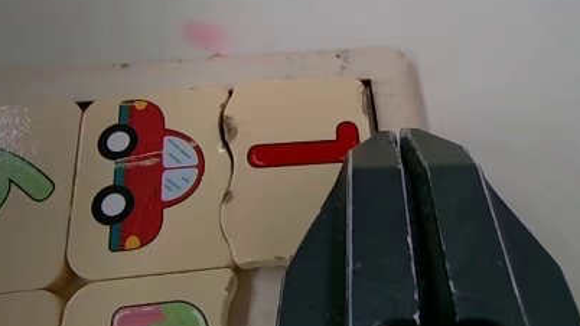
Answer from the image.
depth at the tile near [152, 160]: 10.5cm
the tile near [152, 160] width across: 2.8cm
